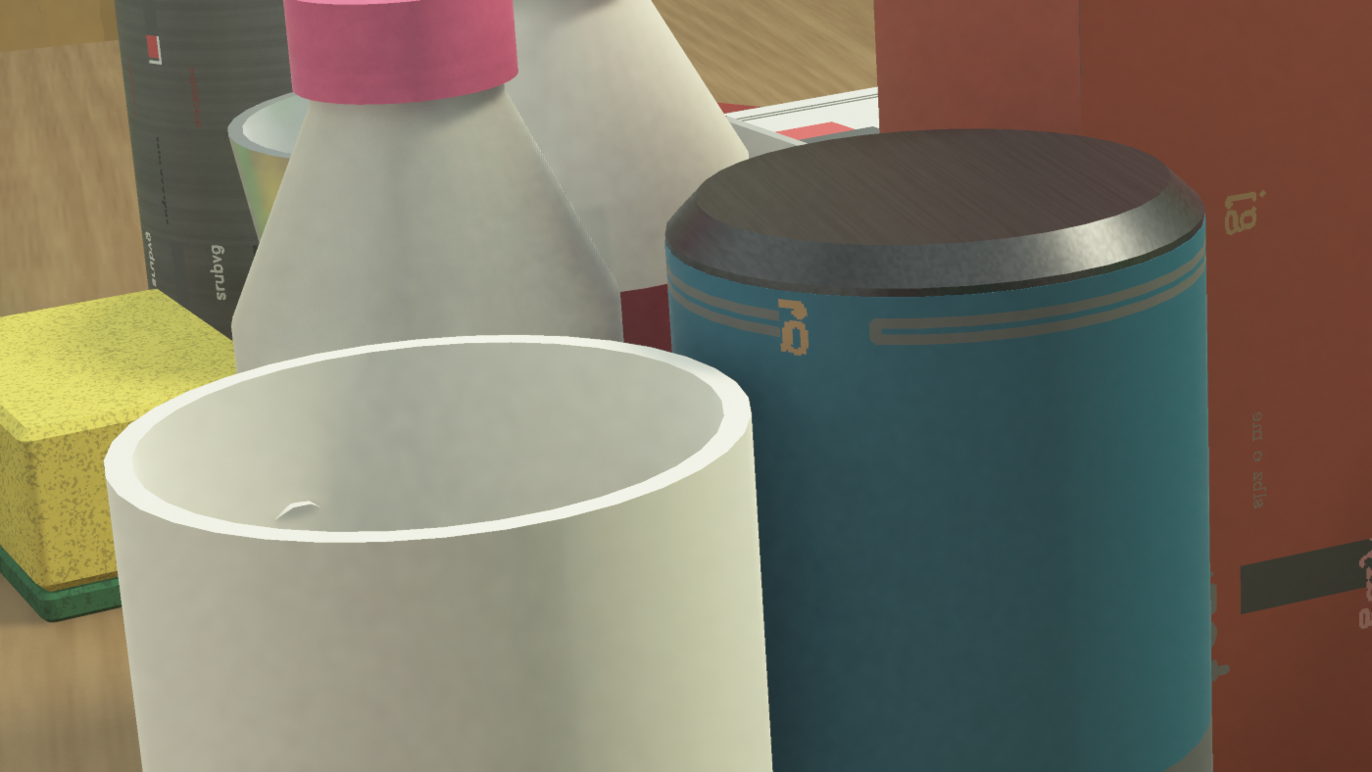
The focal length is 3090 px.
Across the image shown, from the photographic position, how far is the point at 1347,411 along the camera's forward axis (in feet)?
1.427

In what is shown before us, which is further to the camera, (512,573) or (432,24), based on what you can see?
(432,24)

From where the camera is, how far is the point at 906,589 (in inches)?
14.19

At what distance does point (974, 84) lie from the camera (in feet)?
1.429

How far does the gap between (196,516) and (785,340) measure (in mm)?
75

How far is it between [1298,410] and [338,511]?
14.0 cm

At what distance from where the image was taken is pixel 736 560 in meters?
0.334

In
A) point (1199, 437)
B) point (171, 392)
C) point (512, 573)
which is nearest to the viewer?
point (512, 573)

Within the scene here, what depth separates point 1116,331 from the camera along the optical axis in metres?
0.356

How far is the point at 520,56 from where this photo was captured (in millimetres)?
479

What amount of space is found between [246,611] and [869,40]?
790 mm

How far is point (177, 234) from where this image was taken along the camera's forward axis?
0.708 m

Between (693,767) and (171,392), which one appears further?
(171,392)

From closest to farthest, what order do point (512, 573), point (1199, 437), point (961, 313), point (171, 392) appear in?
point (512, 573), point (961, 313), point (1199, 437), point (171, 392)

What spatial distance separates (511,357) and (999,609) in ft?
0.217

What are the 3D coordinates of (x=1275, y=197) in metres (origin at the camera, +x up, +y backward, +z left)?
(0.026, -0.421, -0.080)

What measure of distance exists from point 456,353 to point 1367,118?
5.30 inches

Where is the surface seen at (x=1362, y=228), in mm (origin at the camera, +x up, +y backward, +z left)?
(22, -428, -94)

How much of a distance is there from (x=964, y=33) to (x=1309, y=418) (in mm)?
73

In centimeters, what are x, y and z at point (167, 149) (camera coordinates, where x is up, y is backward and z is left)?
(5.4, -70.2, 11.8)

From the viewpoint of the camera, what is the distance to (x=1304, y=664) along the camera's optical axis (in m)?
0.444

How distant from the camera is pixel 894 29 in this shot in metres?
0.458
